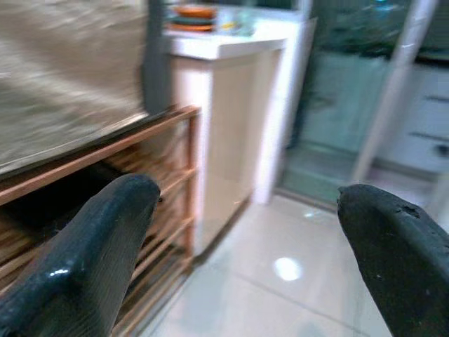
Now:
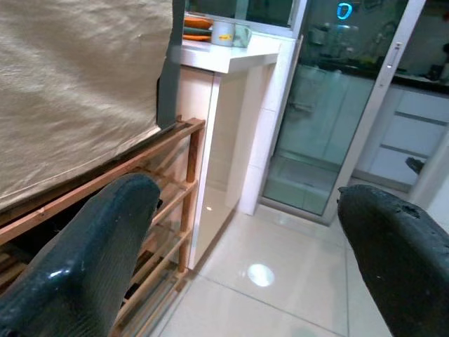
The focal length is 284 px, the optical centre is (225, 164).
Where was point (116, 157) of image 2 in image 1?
[97, 140]
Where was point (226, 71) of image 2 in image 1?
[215, 57]
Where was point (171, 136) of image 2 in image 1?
[160, 122]
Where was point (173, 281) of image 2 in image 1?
[179, 266]
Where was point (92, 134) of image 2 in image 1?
[68, 118]
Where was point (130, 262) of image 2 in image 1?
on the gripper
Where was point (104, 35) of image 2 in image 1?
[69, 26]
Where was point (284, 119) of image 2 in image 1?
[303, 108]
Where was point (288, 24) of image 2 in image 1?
[298, 8]
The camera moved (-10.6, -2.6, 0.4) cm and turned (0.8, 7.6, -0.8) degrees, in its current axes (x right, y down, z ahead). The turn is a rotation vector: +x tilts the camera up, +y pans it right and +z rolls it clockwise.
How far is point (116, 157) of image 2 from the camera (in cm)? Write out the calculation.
In image 1: (97, 140)
Lens distortion: small
Corrected for the turn = (97, 140) rotated by (-0.8, -7.6, 0.8) degrees = (49, 140)
Parallax in x = 49 − 116 = -67 px
Pixels from centre = 49 − 225 = -176 px
Depth = (focal length × move right − pixels from centre × move ahead) / parallax = (284 × (-10.6) − (-176) × 0.4) / (-67) = (-3010.4 − (-70.4)) / (-67) = -2940 / (-67) = 43.9 cm
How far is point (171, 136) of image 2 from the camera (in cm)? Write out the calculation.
In image 1: (160, 122)
Lens distortion: small
Corrected for the turn = (160, 122) rotated by (-0.8, -7.6, 0.8) degrees = (120, 123)
Parallax in x = 120 − 171 = -51 px
Pixels from centre = 120 − 225 = -105 px
Depth = (focal length × move right − pixels from centre × move ahead) / parallax = (284 × (-10.6) − (-105) × 0.4) / (-51) = (-3010.4 − (-42)) / (-51) = -2968.4 / (-51) = 58.2 cm
